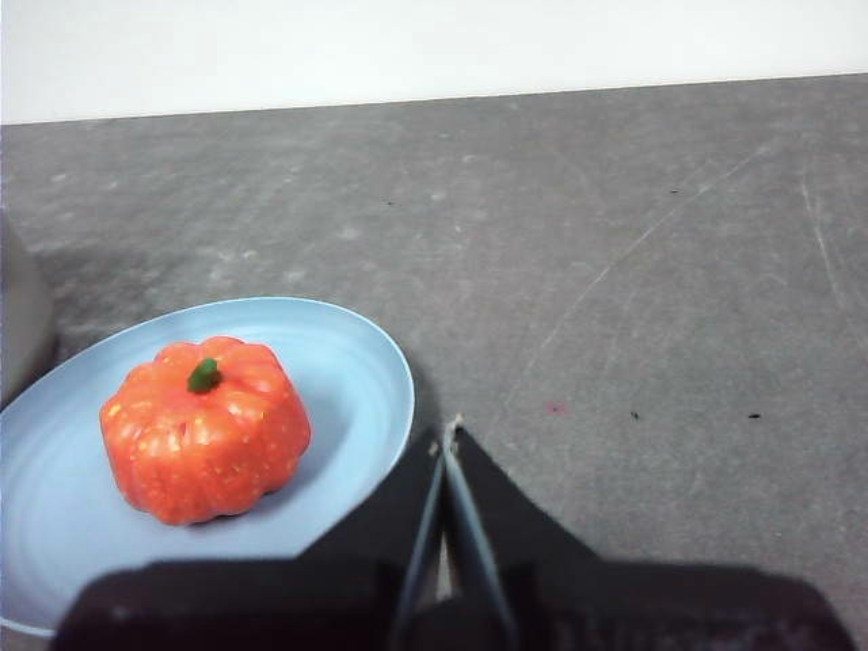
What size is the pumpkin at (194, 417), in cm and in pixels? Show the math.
True size ≈ 7.8 cm
Opposite edges: (157, 352), (247, 509)
Size in the image = √((247 - 157)² + (509 - 352)²) = 181 px
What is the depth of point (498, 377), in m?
0.319
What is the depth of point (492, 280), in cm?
39.6
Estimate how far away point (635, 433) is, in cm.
28.0
